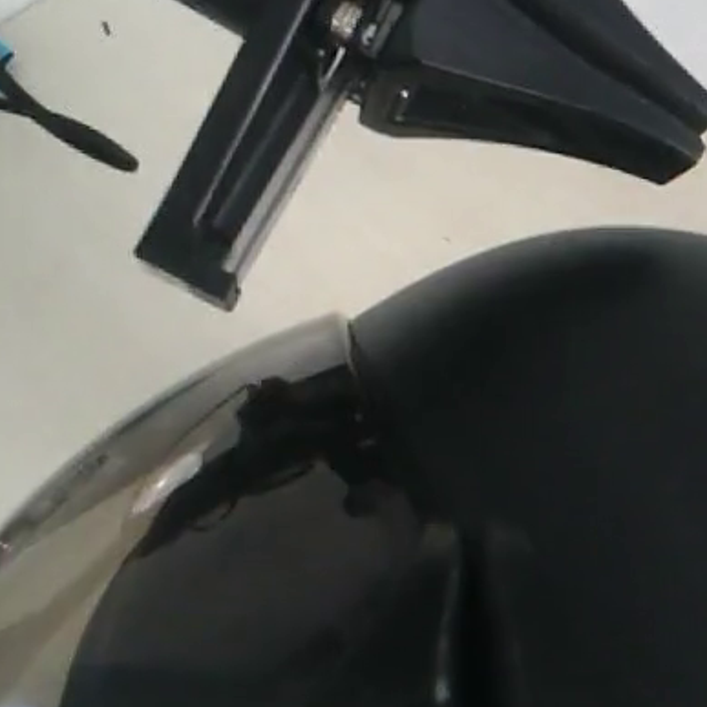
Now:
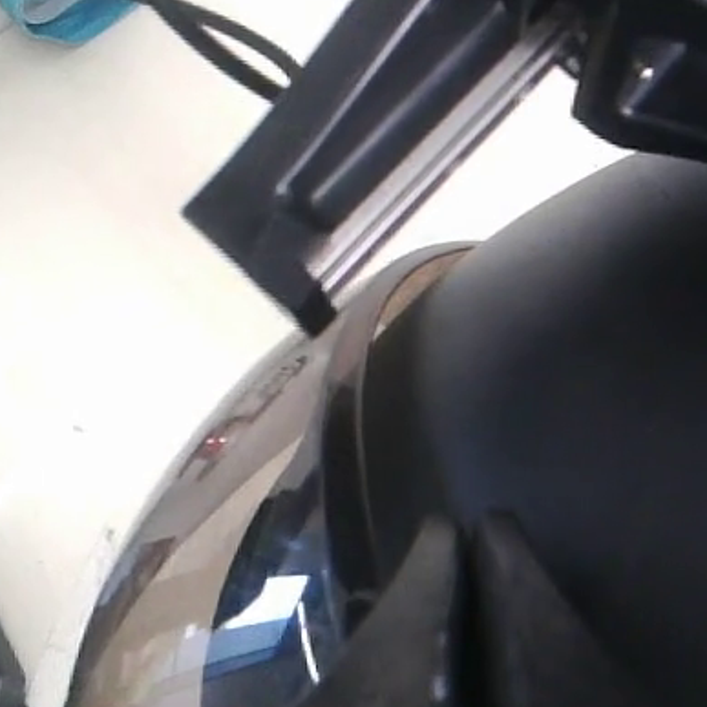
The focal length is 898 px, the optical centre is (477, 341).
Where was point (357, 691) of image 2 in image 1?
on the gripper
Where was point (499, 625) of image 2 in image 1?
on the gripper
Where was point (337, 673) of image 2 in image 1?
on the gripper
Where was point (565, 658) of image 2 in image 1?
on the gripper
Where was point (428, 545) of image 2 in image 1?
on the gripper
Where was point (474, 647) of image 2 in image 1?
on the gripper
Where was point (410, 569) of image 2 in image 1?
on the gripper
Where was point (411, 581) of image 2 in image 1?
on the gripper
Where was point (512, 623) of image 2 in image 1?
on the gripper
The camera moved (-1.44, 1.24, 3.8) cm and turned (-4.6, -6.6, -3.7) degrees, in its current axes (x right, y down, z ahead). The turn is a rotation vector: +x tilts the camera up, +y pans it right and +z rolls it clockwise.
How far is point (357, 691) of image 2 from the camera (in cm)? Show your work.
Match in image 1: it moves with the camera, so can't triangulate
Depth by eye ≈ 7.6 cm
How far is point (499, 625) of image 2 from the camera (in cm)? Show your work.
Match in image 1: it moves with the camera, so can't triangulate
Depth by eye ≈ 8.9 cm
